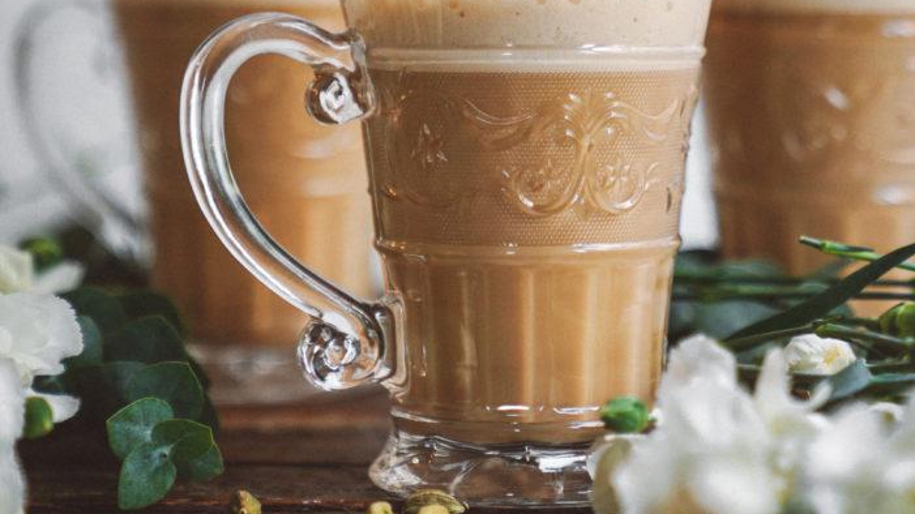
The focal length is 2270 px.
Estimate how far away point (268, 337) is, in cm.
59.5
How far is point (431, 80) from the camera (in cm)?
45.6
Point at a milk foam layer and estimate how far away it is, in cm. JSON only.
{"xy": [527, 0], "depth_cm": 45.0}
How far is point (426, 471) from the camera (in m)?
0.465
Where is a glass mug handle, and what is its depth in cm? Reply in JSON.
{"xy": [219, 197], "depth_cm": 46.7}
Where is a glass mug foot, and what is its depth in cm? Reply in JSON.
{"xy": [482, 470], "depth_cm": 45.8}
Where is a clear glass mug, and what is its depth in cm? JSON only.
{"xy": [487, 195], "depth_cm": 45.5}
